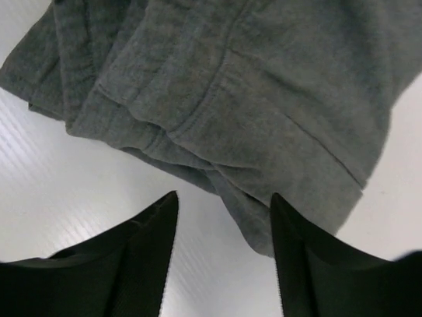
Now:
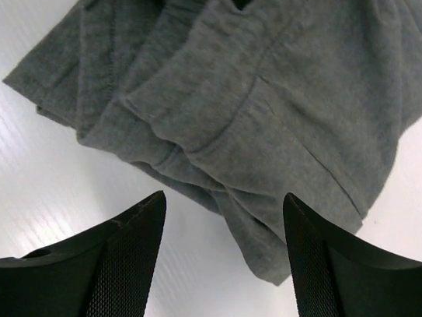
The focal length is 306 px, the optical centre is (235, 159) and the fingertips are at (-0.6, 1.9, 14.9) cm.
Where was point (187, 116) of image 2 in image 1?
[158, 94]
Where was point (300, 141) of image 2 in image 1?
[282, 111]
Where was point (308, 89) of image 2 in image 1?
[286, 57]
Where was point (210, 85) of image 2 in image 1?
[175, 61]
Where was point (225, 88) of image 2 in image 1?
[192, 62]
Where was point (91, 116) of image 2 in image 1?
[78, 107]
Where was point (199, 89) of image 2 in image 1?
[165, 66]
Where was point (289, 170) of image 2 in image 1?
[272, 141]
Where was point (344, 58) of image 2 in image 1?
[324, 23]
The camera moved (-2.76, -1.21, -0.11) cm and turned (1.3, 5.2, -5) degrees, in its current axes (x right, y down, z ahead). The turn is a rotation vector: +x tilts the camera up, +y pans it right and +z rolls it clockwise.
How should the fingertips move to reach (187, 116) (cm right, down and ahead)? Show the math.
In image 1: (158, 94)
Lens distortion: small
With the camera's turn undone = (158, 94) rotated by (-1.3, -5.2, 5) degrees = (134, 92)
Parallax in x = 134 - 187 = -53 px
Pixels from centre = 134 - 235 = -101 px
Depth = (focal length * move right - pixels from centre * move ahead) / parallax = (306 * (-2.76) - (-101) * (-0.11)) / (-53) = (-844.56 - 11.11) / (-53) = -855.67 / (-53) = 16.1 cm
Right of the camera = (x - centre x) * depth / focal length = (187 - 235) * 16.1 / 306 = -2.5 cm
Down from the camera = (y - centre y) * depth / focal length = (116 - 159) * 16.1 / 306 = -2.3 cm
From the fingertips = (right, down, depth) - fingertips = (-2.5, -2.3, 16.1) - (-0.6, 1.9, 14.9) = (-1.9, -4.2, 1.2) cm
Between the fingers? no
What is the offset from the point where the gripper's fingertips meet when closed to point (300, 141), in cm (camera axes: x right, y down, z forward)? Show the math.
In image 1: (282, 111)
Lens distortion: small
With the camera's turn undone = (282, 111) rotated by (-1.3, -5.2, 5) degrees = (257, 122)
Parallax in x = 257 - 300 = -43 px
Pixels from centre = 257 - 235 = 22 px
Depth = (focal length * move right - pixels from centre * move ahead) / parallax = (306 * (-2.76) - 22 * (-0.11)) / (-43) = (-844.56 - (-2.42)) / (-43) = -842.14 / (-43) = 19.6 cm
Right of the camera = (x - centre x) * depth / focal length = (300 - 235) * 19.6 / 306 = 4.2 cm
Down from the camera = (y - centre y) * depth / focal length = (141 - 159) * 19.6 / 306 = -1.2 cm
From the fingertips = (right, down, depth) - fingertips = (4.2, -1.2, 19.6) - (-0.6, 1.9, 14.9) = (4.8, -3.1, 4.7) cm
Between the fingers? no
